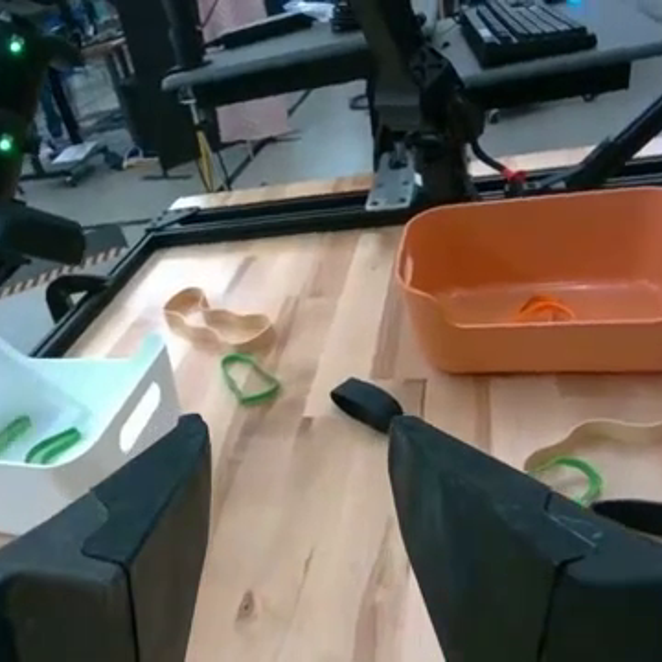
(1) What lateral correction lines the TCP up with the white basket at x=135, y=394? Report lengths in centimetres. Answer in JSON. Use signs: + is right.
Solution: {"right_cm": -8.4}
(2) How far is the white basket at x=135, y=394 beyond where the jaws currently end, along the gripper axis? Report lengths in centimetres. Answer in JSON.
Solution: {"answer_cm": 25.1}
